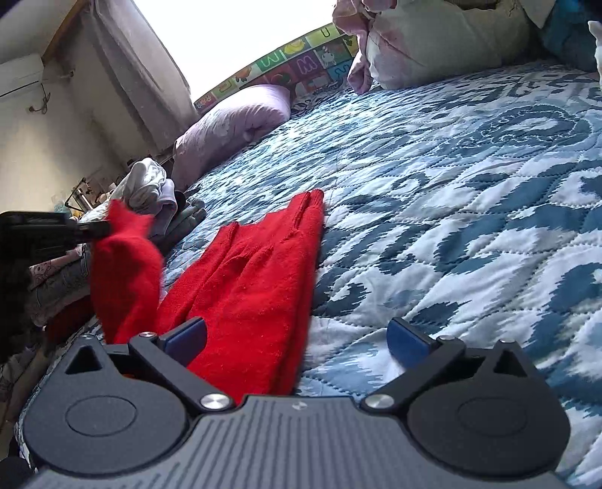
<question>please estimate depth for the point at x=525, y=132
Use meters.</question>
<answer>Looks like 0.204 m.</answer>
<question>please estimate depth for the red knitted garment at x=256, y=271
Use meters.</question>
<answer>Looks like 0.222 m.</answer>
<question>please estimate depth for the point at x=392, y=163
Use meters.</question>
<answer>Looks like 0.293 m.</answer>
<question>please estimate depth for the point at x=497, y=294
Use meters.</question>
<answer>Looks like 0.113 m.</answer>
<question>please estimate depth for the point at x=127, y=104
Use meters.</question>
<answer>Looks like 1.511 m.</answer>
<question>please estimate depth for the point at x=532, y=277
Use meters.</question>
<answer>Looks like 0.105 m.</answer>
